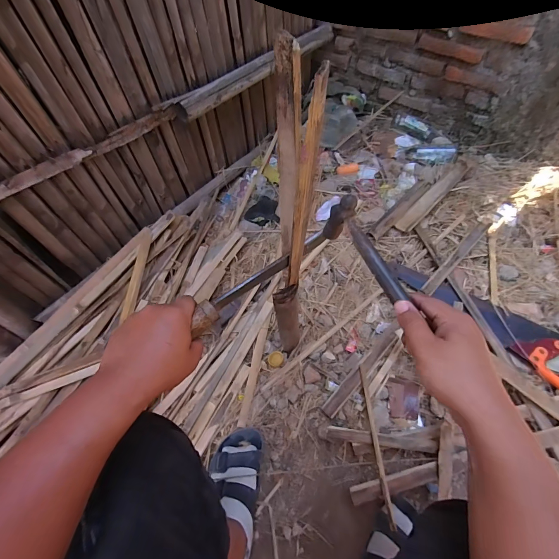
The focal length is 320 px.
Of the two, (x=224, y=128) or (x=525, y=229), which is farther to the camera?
(x=224, y=128)

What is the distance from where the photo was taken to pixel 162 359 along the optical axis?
32.6 cm

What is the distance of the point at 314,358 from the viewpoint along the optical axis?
0.84 metres

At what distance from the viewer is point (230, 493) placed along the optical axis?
25.16 inches

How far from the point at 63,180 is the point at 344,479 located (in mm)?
933

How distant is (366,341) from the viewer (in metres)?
0.83

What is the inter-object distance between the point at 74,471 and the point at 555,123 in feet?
4.87

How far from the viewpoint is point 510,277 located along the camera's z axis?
89.0 cm

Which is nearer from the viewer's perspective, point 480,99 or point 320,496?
point 320,496

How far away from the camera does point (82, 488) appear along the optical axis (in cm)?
26.8

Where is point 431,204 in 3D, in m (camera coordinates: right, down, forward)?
(0.477, -0.238, 1.014)

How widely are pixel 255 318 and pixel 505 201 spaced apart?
2.885 ft

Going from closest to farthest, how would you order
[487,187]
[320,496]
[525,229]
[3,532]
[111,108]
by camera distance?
[3,532], [320,496], [111,108], [525,229], [487,187]

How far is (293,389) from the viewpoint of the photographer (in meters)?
0.78

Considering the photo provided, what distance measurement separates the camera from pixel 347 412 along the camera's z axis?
0.74m

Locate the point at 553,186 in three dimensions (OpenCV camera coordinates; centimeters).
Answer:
(89.8, -30.6, 105.8)

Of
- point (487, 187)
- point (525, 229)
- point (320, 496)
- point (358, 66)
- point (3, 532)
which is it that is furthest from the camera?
point (358, 66)

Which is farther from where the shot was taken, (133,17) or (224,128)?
(224,128)

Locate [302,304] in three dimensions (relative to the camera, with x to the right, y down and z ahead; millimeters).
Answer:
(63, 69, 886)

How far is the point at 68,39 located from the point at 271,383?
0.86 meters

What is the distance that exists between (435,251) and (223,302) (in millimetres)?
753

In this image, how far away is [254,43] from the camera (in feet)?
3.42

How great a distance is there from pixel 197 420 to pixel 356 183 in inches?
35.54
